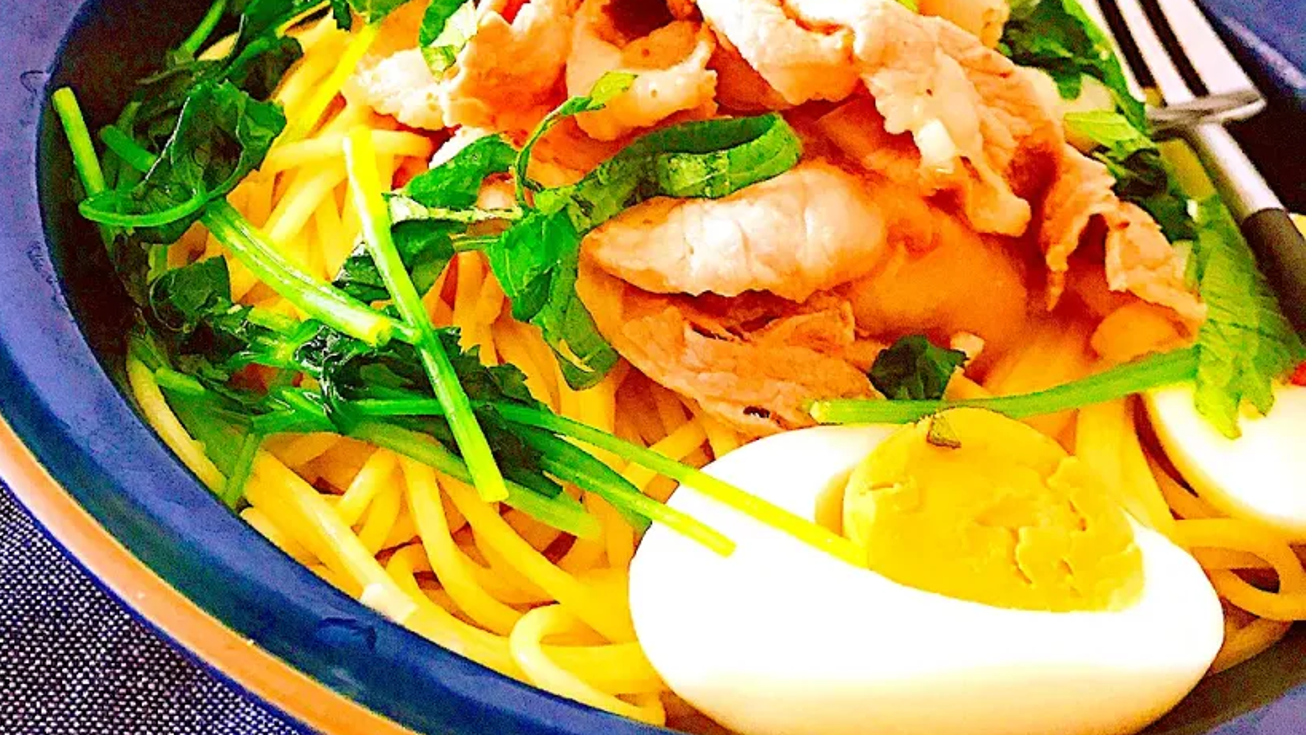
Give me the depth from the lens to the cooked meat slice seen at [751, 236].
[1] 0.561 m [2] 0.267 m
2
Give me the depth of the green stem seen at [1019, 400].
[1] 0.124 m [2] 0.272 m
2
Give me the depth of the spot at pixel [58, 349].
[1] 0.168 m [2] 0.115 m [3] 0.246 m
3
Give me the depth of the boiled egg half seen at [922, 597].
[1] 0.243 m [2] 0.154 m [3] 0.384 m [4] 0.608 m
1
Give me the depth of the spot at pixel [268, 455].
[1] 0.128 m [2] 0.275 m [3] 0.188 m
2
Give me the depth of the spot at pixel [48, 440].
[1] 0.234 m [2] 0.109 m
1
